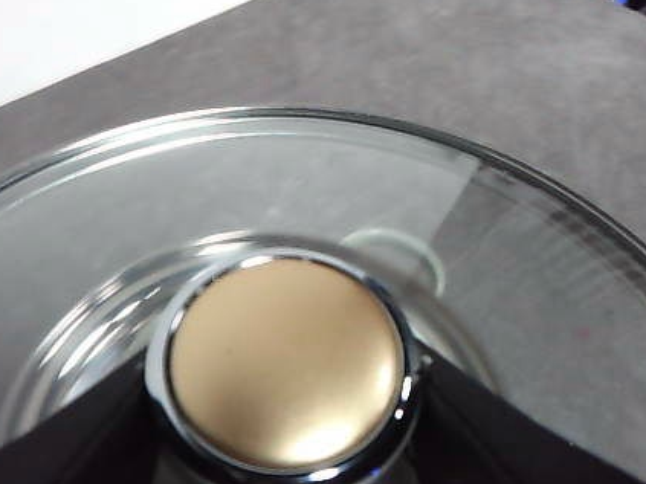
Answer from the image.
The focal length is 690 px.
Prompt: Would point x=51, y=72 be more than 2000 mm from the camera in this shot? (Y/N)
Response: N

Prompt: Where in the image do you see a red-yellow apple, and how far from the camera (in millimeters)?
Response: This photo doesn't show any red-yellow apple.

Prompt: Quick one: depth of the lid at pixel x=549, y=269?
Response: 229 mm

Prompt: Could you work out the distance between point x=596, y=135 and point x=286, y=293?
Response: 679 mm

